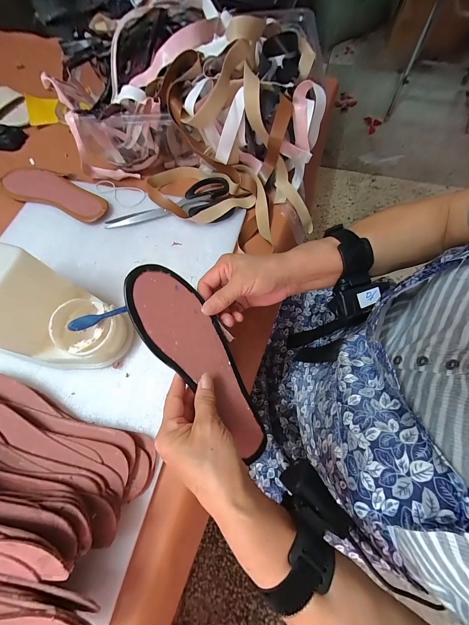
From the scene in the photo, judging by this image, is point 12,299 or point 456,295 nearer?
point 456,295

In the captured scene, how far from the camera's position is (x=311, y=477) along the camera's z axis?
0.23 meters

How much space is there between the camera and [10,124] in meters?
0.51

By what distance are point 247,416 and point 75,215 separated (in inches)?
15.86

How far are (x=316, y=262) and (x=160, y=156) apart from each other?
0.32m

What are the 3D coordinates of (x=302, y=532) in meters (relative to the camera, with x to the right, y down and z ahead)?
(0.055, 0.179, 0.196)

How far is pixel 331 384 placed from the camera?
32.3 centimetres

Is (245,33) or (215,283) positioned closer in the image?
(215,283)

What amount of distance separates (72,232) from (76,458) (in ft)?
1.08

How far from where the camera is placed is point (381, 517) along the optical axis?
0.536 ft

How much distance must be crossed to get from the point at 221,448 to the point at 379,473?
0.12 m

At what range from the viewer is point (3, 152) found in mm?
486

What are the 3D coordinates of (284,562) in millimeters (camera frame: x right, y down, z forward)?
(37, 182, 174)

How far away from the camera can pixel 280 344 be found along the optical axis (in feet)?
1.75

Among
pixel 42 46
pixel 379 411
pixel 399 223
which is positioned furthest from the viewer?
pixel 42 46

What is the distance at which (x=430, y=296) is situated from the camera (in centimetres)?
22.7

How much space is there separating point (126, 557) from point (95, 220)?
435mm

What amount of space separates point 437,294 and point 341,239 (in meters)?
0.12

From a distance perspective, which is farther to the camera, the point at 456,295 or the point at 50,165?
the point at 50,165

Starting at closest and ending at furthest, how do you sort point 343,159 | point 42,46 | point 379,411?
1. point 379,411
2. point 42,46
3. point 343,159

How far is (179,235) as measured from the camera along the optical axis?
1.290ft

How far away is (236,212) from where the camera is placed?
1.322 ft

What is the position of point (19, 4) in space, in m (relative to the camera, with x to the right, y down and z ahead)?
(-0.642, -0.918, 0.821)
